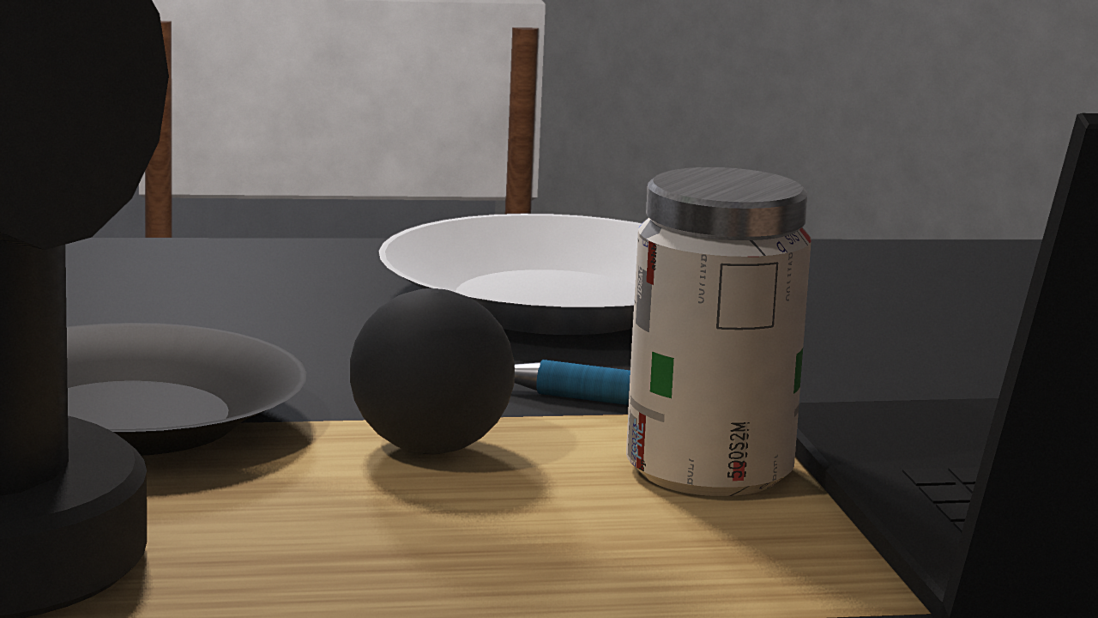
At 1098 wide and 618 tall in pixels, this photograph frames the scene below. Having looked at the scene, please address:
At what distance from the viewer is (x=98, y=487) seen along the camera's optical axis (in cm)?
82.8

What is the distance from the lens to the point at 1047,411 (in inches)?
30.29

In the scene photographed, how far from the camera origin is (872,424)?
3.281ft

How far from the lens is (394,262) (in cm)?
117.9

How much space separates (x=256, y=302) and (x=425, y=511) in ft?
0.95

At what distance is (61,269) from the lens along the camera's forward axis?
0.82m

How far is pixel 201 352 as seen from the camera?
41.34 inches

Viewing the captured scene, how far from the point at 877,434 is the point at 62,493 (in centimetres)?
34.3

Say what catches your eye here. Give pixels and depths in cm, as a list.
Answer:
- ball (431,371): 94.0 cm

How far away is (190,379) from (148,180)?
1500mm

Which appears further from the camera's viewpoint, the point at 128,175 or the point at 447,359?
the point at 447,359

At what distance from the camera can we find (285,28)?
98.05 inches

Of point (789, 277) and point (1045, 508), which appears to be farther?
point (789, 277)

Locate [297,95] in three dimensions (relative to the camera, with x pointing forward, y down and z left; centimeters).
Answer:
(251.2, -22.2, 26.2)

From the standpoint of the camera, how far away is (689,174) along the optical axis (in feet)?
3.12

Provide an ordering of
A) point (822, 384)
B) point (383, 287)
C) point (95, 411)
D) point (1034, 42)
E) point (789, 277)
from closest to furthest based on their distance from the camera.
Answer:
point (789, 277) → point (95, 411) → point (822, 384) → point (383, 287) → point (1034, 42)

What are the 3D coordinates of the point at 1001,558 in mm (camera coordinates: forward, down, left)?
(806, 83, -151)

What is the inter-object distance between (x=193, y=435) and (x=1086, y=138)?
15.86 inches
